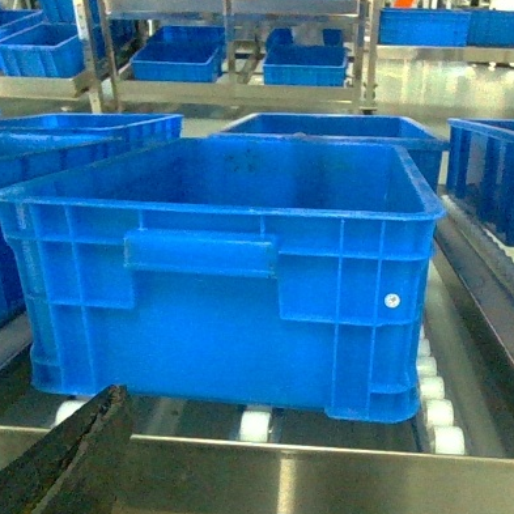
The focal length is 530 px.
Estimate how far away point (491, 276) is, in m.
0.654
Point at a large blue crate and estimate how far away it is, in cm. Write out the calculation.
Pixel: (222, 279)
Edge pixels: (12, 248), (425, 286)
Span in pixels = √((425 - 12)² + (286 - 248)²) = 415 px
True span ≈ 30.0 cm
Distance from the camera = focal length × true span / span in pixels = 530 × 30.0 / 415 = 38.3 cm
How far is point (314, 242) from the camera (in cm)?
34.9
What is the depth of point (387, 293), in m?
0.358
